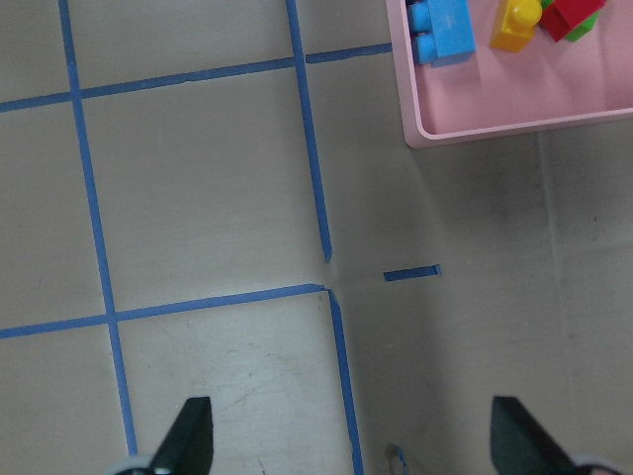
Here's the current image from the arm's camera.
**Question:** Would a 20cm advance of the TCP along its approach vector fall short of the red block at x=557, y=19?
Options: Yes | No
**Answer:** Yes

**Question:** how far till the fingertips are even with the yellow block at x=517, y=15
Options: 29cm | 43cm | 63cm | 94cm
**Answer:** 29cm

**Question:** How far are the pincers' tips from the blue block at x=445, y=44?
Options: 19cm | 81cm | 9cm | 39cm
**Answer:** 39cm

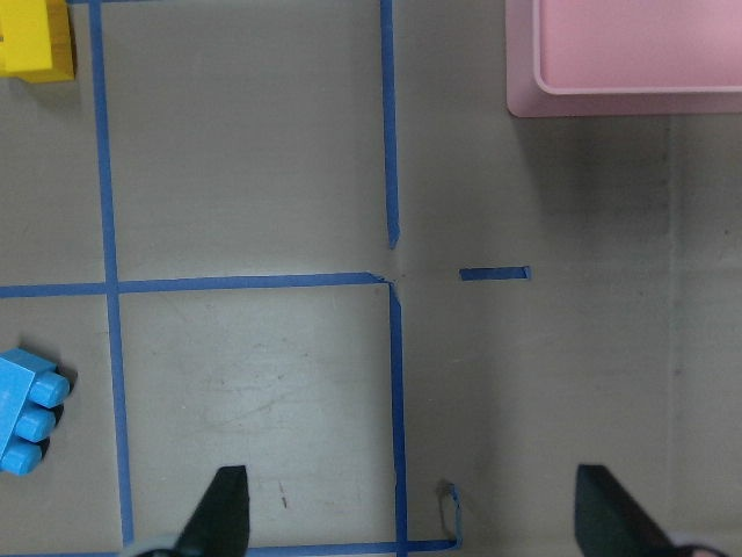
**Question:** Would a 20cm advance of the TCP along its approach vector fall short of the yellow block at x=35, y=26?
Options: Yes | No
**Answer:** Yes

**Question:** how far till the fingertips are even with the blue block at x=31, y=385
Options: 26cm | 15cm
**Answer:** 26cm

